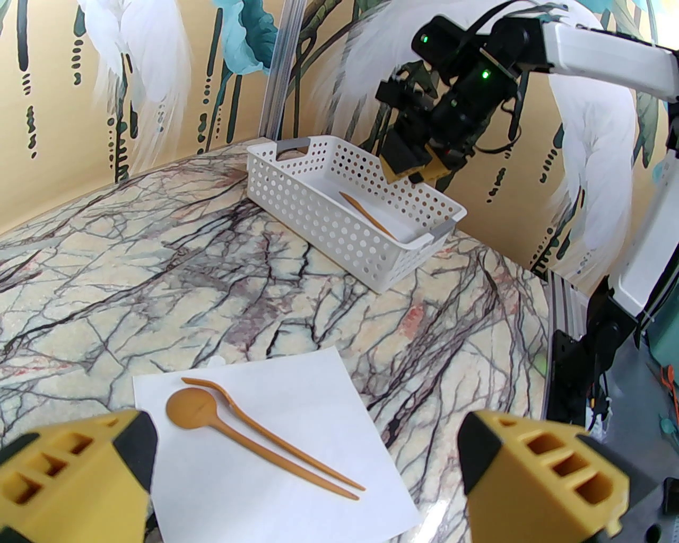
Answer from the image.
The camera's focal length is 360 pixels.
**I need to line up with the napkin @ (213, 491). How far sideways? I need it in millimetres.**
left by 63mm

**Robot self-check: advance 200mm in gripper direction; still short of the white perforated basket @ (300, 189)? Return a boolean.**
true

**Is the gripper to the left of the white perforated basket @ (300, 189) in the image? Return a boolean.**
true

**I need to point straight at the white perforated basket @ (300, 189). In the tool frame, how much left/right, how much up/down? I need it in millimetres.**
right by 12mm, then down by 44mm

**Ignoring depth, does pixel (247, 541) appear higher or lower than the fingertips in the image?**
lower

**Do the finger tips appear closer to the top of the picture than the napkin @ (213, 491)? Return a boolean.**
true

